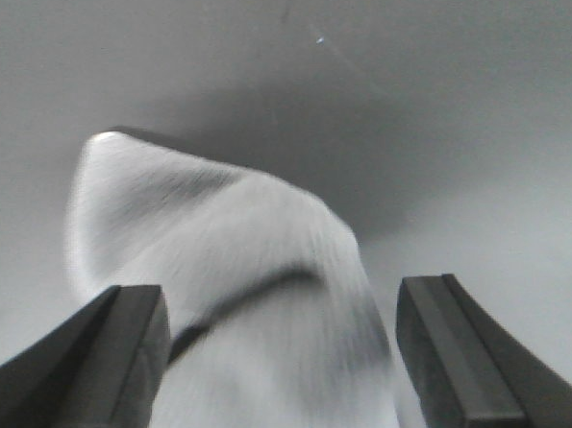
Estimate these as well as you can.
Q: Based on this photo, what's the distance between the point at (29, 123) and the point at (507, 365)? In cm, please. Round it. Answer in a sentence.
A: They're about 19 cm apart.
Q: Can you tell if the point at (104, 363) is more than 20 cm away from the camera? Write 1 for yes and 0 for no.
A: 0
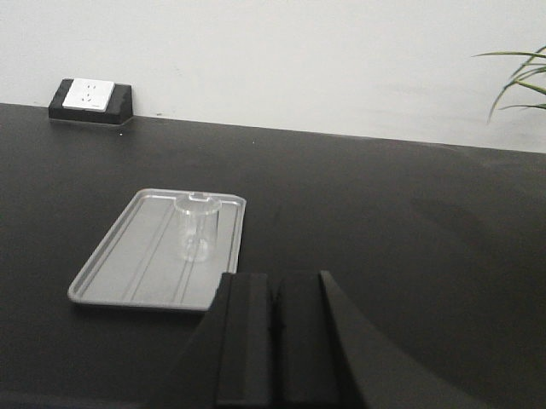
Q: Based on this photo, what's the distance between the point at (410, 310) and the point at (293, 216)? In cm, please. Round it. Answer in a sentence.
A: They're about 21 cm apart.
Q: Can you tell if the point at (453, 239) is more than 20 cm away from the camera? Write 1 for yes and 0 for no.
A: 1
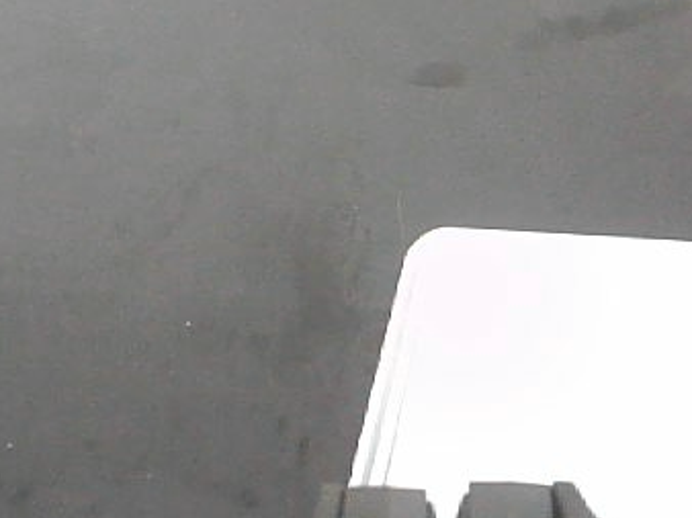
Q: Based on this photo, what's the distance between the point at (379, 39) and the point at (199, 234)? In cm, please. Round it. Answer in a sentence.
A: They're about 14 cm apart.
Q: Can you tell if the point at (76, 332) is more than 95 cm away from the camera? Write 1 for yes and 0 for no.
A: 0
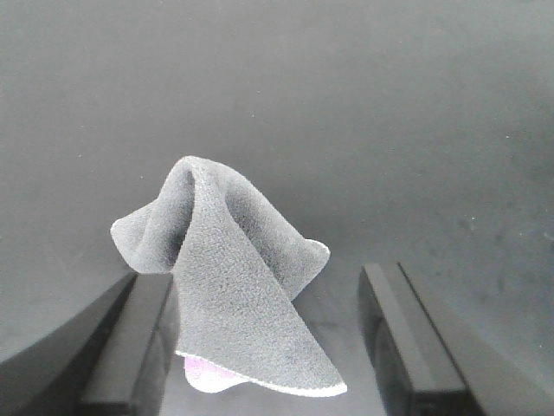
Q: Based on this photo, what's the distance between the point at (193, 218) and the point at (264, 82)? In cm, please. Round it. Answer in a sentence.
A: They're about 19 cm apart.
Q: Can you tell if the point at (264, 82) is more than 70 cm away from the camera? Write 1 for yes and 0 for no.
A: 0
